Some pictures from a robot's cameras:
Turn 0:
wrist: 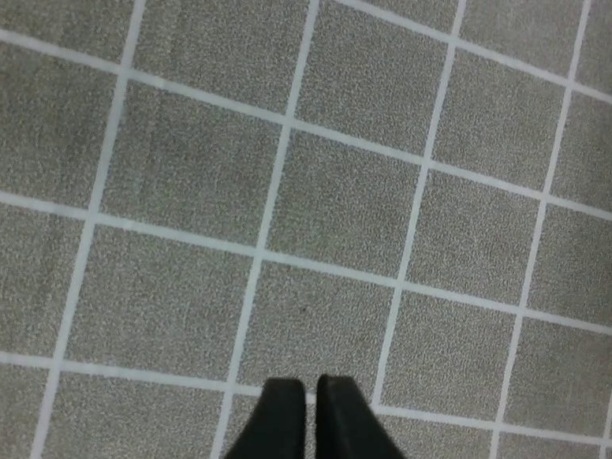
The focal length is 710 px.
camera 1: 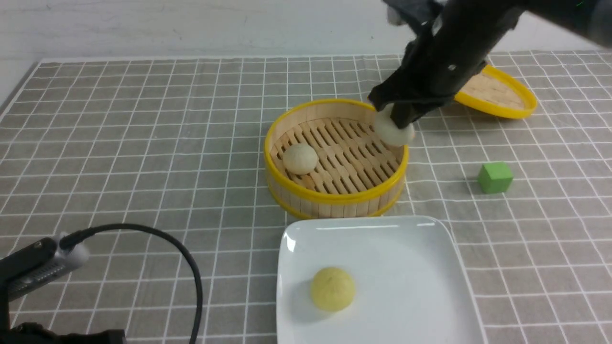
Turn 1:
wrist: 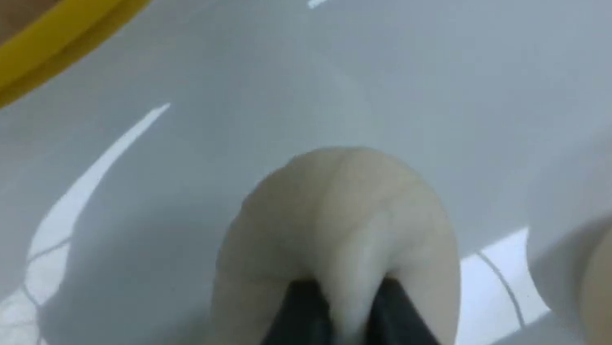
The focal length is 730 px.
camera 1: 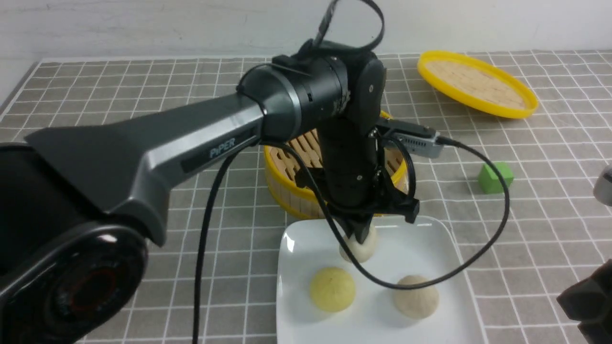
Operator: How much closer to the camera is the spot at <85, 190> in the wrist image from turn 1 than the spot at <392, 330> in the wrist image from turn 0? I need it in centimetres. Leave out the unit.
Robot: 6.9
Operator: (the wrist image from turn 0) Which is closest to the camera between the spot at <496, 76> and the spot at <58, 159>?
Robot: spot at <58, 159>
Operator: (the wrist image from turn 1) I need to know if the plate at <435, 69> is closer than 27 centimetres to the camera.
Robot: yes
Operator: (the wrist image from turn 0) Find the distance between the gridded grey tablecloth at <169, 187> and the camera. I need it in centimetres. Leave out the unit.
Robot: 19.7
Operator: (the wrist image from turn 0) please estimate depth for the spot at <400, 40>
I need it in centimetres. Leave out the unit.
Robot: 22.5
